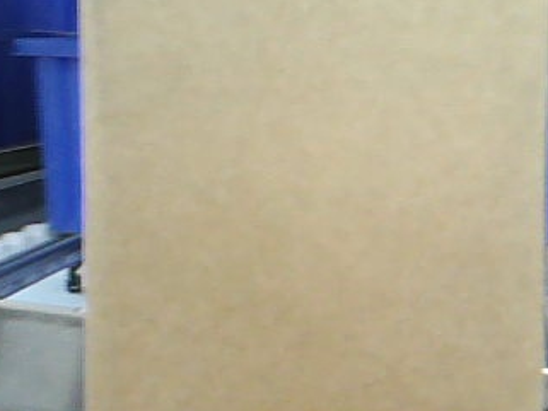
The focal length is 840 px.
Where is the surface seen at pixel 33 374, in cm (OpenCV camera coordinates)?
(-13.7, 9.6, 48.5)

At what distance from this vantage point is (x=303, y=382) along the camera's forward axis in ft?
0.28

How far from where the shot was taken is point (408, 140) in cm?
8.4

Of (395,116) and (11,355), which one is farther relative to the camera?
(11,355)

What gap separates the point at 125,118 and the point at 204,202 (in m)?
0.01

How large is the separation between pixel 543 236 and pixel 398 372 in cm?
2.0

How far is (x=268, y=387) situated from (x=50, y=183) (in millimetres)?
613

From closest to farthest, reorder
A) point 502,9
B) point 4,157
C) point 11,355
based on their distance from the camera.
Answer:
point 502,9 → point 11,355 → point 4,157

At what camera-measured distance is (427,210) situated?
8.5 centimetres

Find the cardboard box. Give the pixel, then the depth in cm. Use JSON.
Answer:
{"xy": [314, 249], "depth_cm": 8.5}

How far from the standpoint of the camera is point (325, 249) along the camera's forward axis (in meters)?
0.09

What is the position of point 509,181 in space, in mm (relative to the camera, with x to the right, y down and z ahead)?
(24, -2, 85)

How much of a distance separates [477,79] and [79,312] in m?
0.41

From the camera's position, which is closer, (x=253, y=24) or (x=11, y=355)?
(x=253, y=24)

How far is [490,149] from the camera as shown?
0.279 ft

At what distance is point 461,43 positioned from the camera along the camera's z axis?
0.08m

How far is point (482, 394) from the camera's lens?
8.6 centimetres

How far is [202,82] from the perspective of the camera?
0.09 metres
